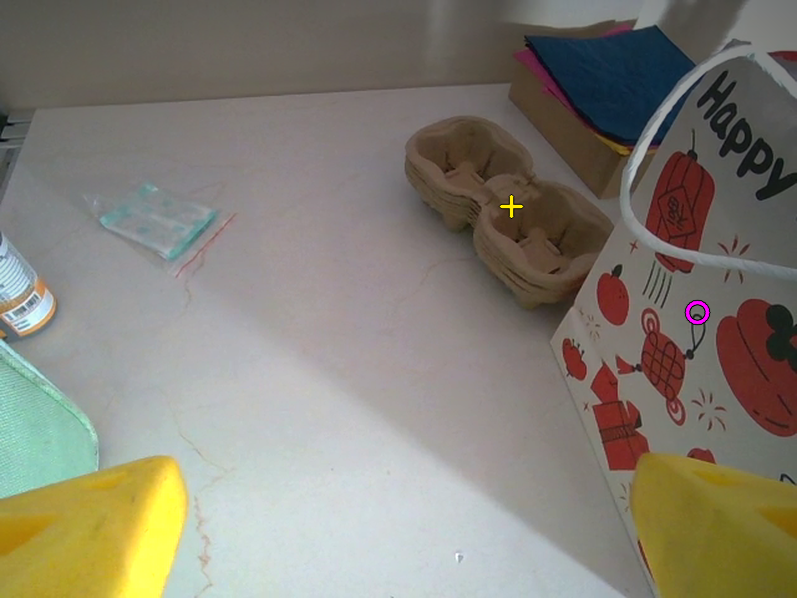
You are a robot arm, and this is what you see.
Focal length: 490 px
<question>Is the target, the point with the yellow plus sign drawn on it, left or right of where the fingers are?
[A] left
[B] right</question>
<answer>B</answer>
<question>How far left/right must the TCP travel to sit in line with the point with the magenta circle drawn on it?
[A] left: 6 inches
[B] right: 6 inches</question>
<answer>B</answer>
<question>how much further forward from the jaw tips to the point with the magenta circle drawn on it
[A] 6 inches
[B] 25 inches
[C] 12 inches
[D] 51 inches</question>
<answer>A</answer>
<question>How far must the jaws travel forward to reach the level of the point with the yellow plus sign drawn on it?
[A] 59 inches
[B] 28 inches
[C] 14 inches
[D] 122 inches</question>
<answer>C</answer>
